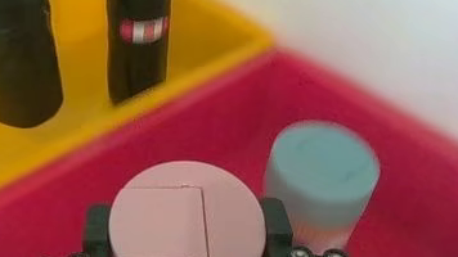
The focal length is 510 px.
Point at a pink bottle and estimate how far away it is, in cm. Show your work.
Pixel: (187, 233)
Endpoints: (112, 248), (264, 237)
Size in the image = √((264 - 112)² + (248 - 237)²) = 152 px
True size ≈ 4.5 cm
Depth = focal length · true size / size in the image = 510 · 4.5 / 152 = 15.1 cm
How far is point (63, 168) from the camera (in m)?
0.245
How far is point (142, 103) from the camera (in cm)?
28.4
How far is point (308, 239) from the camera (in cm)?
23.8
